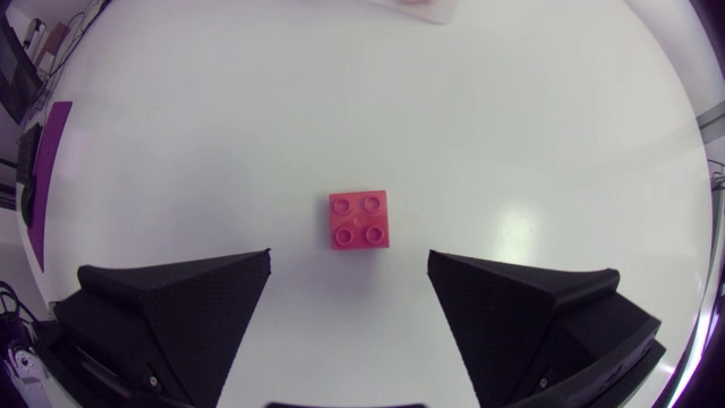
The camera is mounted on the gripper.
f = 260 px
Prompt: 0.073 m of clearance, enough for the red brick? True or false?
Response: true

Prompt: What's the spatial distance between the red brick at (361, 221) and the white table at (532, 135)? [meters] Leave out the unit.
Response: 0.144

